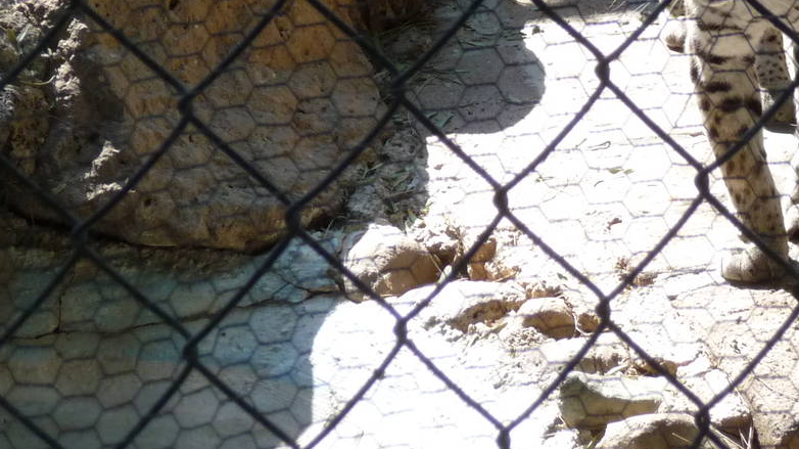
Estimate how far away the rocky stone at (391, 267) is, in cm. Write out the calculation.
Edges: (342, 263), (437, 263)
True size ≈ 6.5 cm
Size in the image = 437 - 342 = 95 px
Focal length ≈ 4530 px
Depth = focal length · true size / size in the image = 4530 · 6.5 / 95 = 309.9 cm
